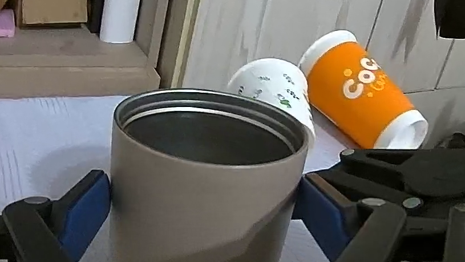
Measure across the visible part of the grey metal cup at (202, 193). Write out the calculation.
Actual size ≈ 5.9 cm
Edges: (112, 189), (294, 198)
Size in the image = √((294 − 112)² + (198 − 189)²) = 182 px
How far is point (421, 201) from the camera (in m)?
0.148
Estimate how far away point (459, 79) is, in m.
1.094
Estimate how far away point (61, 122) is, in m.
0.321
